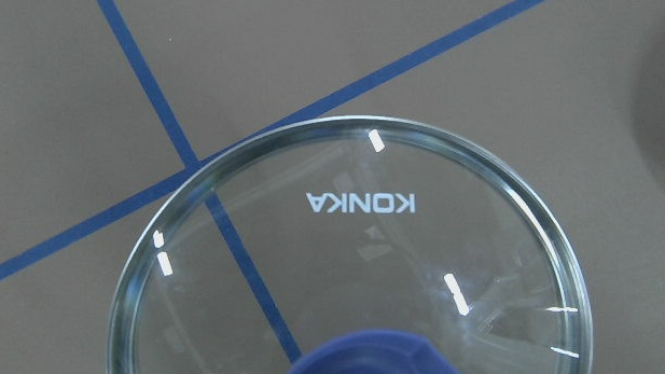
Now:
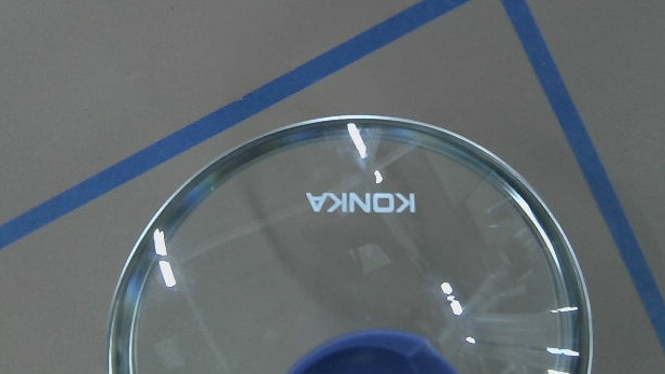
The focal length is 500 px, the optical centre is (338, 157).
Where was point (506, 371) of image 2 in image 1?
out of view
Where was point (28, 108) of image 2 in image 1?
out of view
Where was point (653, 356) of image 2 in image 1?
out of view
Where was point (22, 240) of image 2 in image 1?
out of view
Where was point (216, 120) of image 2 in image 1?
[2, 269]
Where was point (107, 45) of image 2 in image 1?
out of view
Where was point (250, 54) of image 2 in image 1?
[27, 224]
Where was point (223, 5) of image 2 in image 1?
[9, 193]
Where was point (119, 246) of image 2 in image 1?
out of view
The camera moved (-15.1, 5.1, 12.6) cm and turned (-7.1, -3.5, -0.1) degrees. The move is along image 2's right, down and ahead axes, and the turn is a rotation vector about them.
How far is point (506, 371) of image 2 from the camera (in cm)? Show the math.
In image 1: out of view, so can't triangulate
Depth by eye ~ 21.2 cm
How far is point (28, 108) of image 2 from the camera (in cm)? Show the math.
In image 1: out of view, so can't triangulate
Depth by eye ~ 23.8 cm
